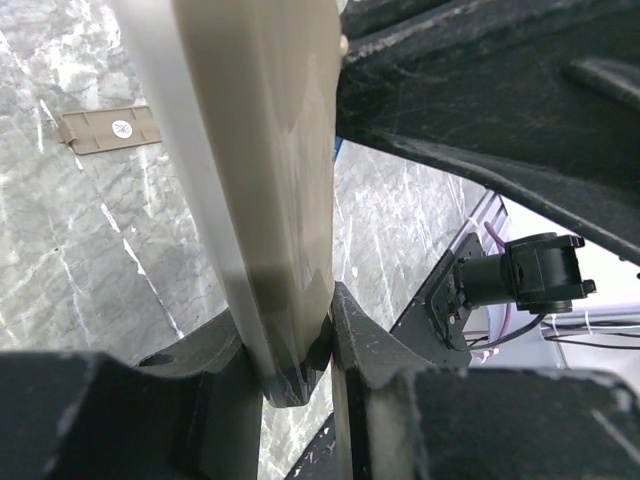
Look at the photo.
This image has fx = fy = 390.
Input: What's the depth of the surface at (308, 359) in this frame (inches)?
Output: 4.0 inches
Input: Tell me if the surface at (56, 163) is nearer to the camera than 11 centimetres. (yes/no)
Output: no
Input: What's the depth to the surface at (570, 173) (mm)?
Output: 68 millimetres
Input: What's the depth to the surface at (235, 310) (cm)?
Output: 7.3 centimetres
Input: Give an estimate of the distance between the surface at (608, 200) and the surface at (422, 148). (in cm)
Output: 3.7 centimetres
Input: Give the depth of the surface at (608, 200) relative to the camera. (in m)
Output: 0.071 metres
